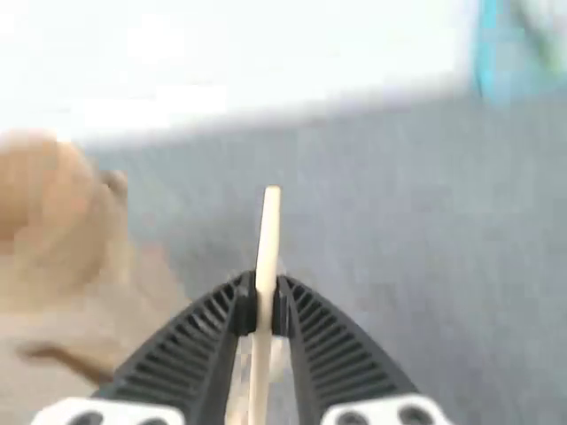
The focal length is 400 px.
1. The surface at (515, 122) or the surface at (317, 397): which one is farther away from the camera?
surface at (515, 122)
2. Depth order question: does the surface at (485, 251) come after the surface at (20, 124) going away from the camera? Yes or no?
No.
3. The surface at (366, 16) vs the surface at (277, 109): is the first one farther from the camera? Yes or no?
No.
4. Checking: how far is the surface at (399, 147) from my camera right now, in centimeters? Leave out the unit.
43.0
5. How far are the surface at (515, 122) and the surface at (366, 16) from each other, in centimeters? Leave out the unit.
19.9
